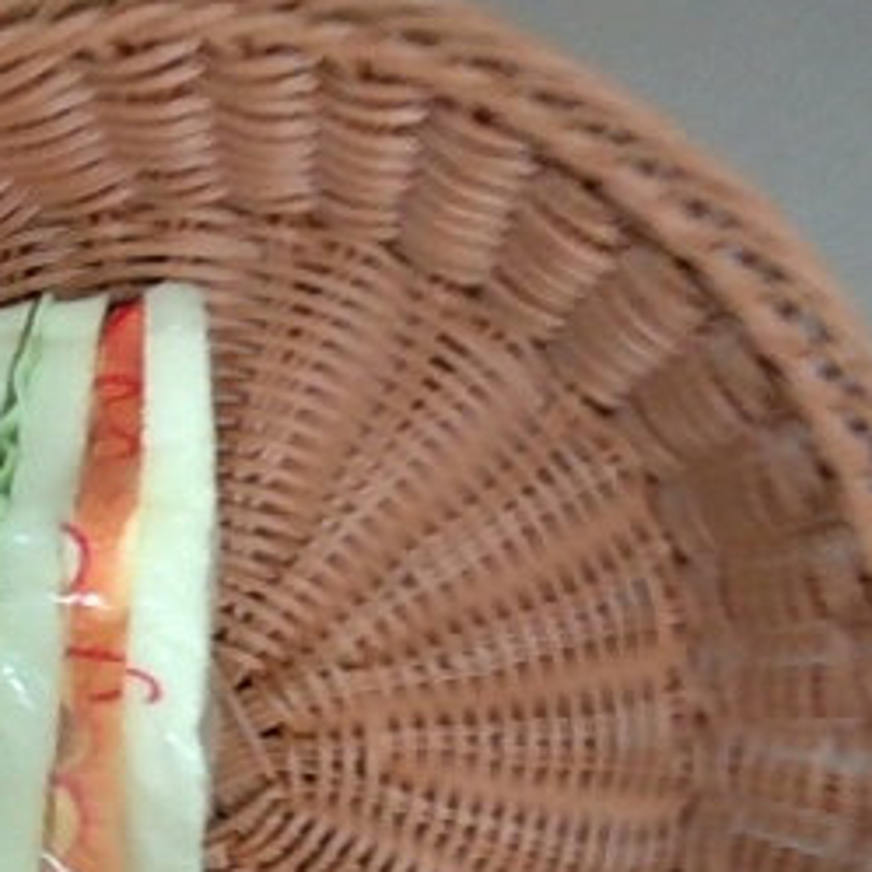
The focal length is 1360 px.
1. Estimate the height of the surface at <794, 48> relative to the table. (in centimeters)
0.0 centimetres
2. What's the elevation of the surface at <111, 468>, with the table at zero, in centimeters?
5.2 centimetres
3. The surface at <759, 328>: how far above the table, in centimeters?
3.2 centimetres
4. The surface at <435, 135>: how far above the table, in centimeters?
2.3 centimetres
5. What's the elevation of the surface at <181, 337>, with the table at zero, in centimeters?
3.0 centimetres
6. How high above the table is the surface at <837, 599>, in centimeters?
2.4 centimetres
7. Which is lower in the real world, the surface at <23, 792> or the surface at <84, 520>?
the surface at <84, 520>
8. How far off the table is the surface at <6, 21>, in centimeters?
3.4 centimetres
